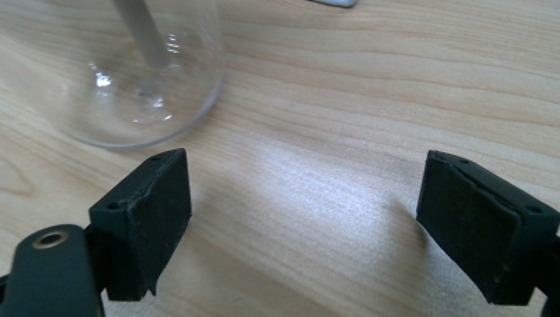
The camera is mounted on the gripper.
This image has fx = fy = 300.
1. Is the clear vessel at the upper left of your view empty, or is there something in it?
It isn't empty, as a grey stick-like object is in it.
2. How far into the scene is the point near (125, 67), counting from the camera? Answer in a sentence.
The distance from the camera to the point near (125, 67) is 14.0 centimetres.
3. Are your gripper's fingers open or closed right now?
Open, with a wide gap
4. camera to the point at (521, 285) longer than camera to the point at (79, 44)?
No.
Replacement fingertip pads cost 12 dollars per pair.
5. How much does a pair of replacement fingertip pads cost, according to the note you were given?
A pair of replacement fingertip pads costs 12 dollars.
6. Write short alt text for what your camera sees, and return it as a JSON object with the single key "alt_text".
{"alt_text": "Two black gripper fingers over a light wood-grain surface, with a clear vessel holding a grey stick at the upper left."}
